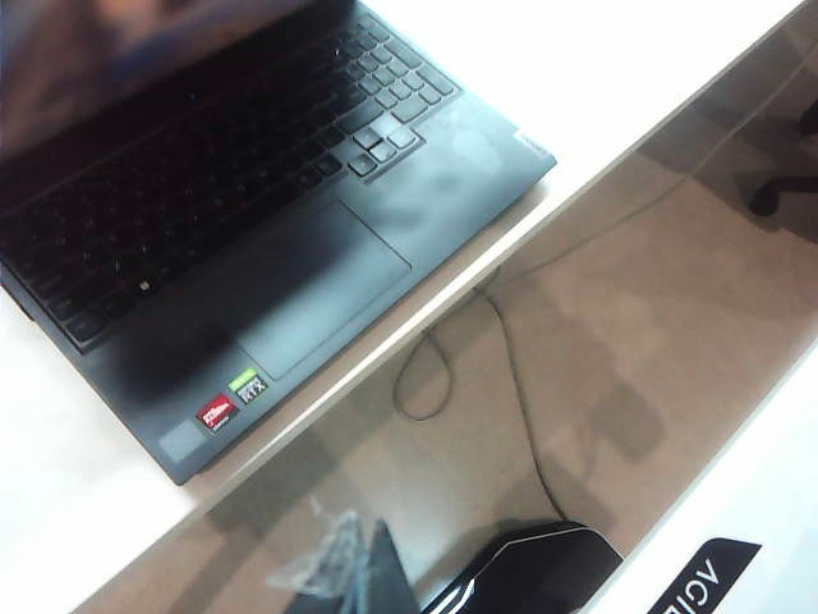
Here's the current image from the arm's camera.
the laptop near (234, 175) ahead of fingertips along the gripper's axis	340 mm
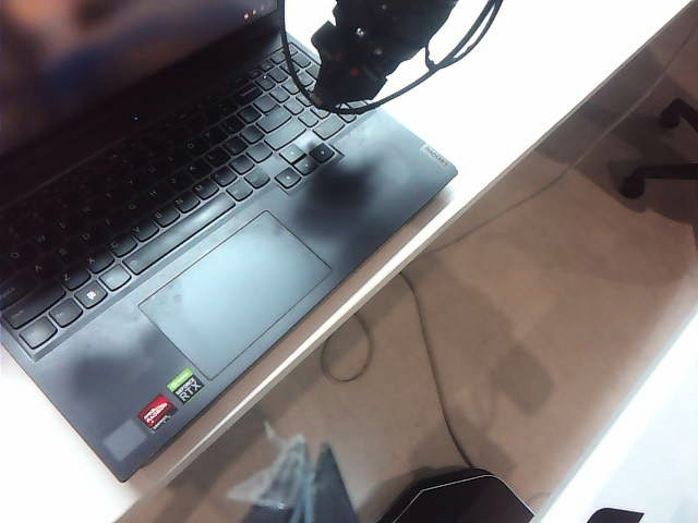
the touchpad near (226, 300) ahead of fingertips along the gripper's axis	237 mm
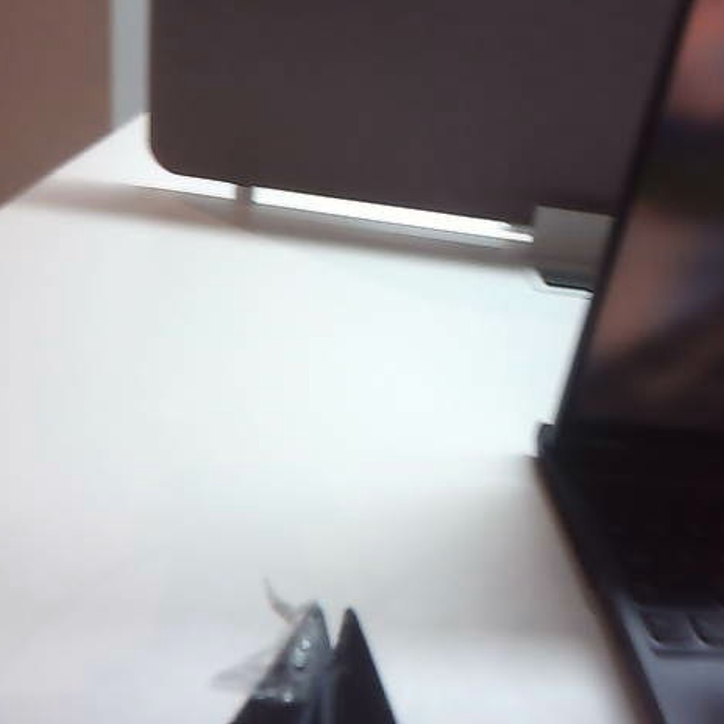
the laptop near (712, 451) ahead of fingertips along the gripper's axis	272 mm
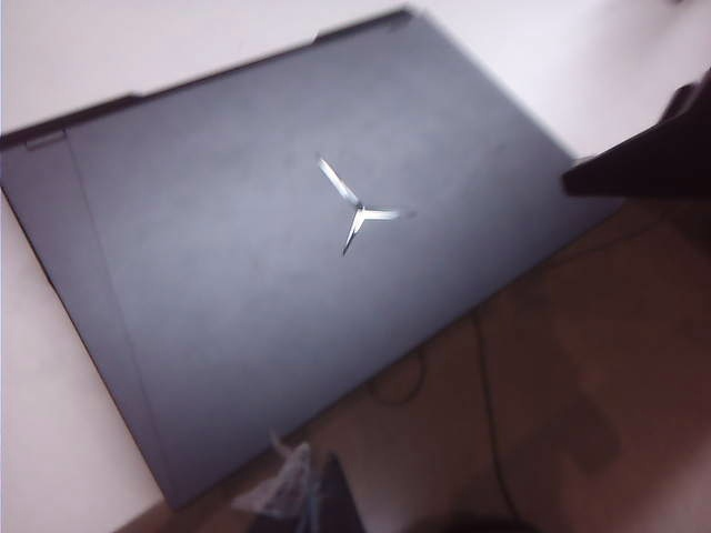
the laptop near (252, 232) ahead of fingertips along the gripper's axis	227 mm
